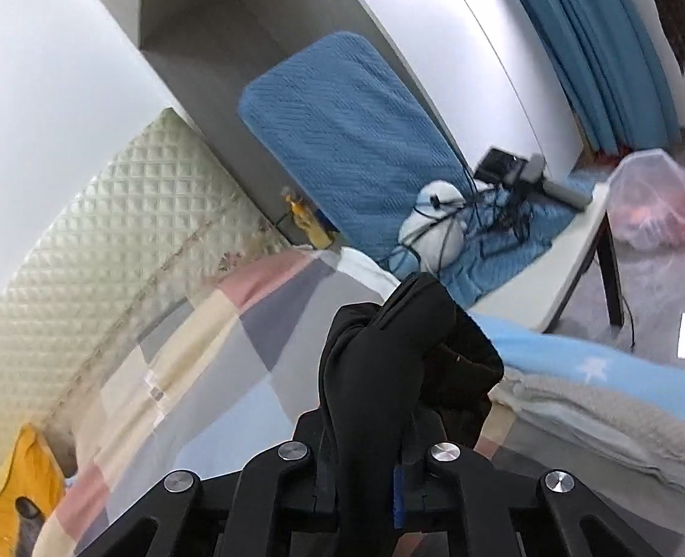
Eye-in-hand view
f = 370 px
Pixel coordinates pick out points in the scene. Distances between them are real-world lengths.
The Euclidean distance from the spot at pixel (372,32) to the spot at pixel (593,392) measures 85.0 centimeters.
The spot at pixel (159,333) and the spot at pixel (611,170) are 161.5 centimeters apart.
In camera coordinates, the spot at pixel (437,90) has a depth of 80.2 centimeters.
